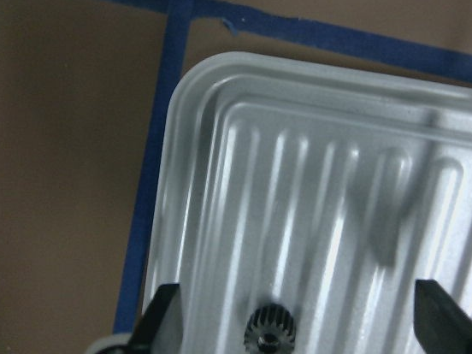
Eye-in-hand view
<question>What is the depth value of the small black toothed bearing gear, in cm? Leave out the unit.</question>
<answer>16.6</answer>
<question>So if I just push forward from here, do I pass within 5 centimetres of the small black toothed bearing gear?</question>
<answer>Yes.</answer>
